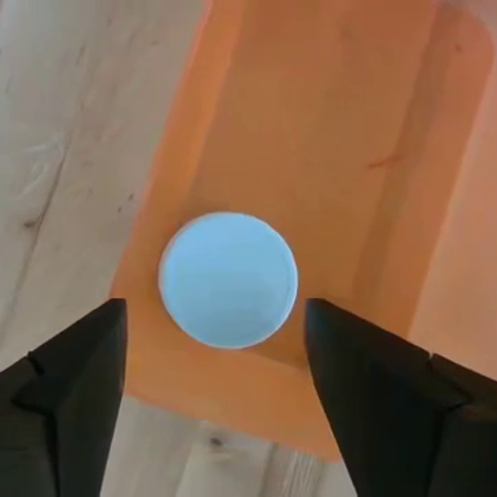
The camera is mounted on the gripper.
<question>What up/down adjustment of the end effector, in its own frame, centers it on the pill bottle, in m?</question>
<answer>up by 0.006</answer>
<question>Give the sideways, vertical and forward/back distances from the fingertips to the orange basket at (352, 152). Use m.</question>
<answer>right by 0.061, then up by 0.026, then forward by 0.097</answer>
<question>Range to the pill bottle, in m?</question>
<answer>0.119</answer>
